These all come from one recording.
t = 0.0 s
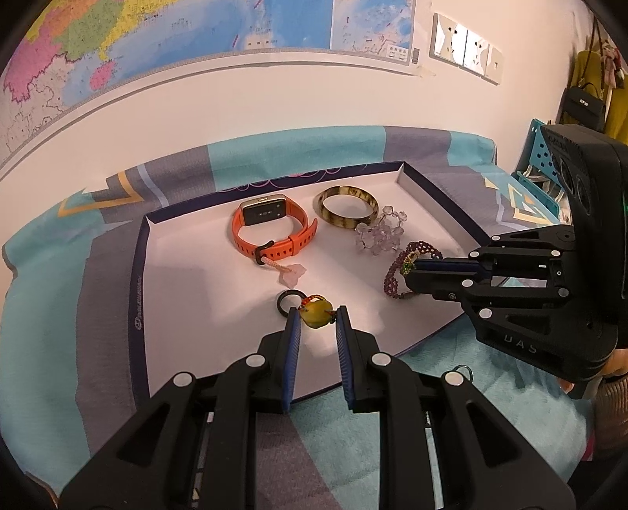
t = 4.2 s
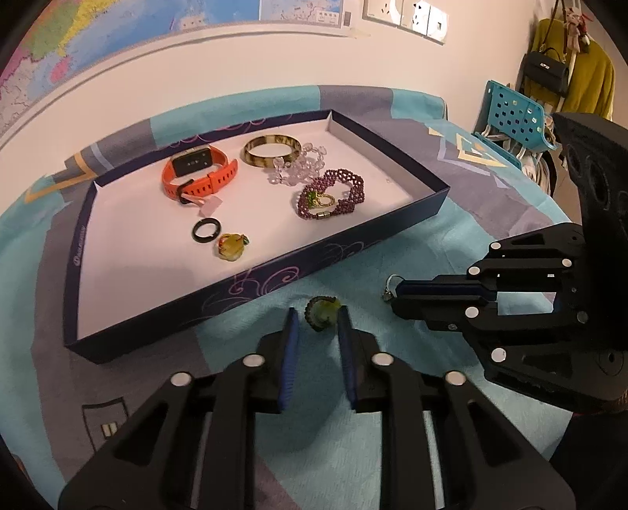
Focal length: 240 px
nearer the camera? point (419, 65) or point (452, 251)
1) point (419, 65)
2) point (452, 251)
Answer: 2
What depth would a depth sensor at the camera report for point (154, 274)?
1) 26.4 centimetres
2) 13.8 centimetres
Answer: 2
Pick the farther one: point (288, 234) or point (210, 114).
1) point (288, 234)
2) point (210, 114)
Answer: 2
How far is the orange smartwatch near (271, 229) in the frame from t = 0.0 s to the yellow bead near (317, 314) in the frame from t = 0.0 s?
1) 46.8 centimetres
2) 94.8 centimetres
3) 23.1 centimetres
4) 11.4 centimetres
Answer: 4
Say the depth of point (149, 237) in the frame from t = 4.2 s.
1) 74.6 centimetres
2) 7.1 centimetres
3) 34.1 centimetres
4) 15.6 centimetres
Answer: 4
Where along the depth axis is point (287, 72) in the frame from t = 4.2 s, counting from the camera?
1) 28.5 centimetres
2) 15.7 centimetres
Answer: 1
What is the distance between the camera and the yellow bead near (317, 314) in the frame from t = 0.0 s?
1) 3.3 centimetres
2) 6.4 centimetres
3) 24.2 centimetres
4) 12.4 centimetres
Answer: 4
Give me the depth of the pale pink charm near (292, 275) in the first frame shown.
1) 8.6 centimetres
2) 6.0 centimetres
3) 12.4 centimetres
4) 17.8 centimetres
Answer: 4
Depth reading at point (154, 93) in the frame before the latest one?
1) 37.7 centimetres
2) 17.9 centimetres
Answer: 2
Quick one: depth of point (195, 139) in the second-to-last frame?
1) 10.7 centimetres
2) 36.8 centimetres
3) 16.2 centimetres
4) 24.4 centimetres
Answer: 4
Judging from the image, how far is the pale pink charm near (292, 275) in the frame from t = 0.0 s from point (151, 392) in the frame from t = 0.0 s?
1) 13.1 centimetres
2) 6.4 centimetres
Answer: 1
